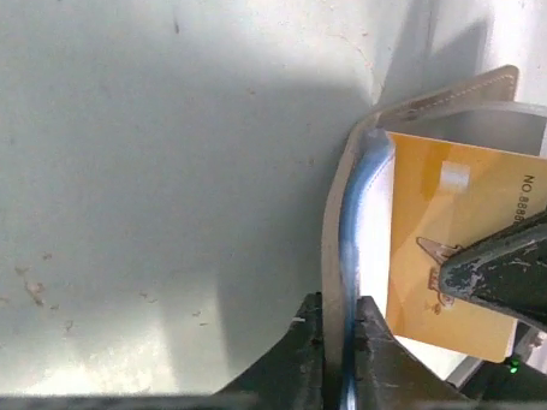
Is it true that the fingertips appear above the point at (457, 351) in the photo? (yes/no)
Yes.
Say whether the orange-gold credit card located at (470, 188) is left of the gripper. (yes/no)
no
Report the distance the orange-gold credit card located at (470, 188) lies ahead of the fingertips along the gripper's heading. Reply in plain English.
Along where the gripper points, the separation between its tips and the orange-gold credit card located at (470, 188) is 3.1 cm.
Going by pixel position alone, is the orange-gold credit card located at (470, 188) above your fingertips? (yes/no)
Yes.
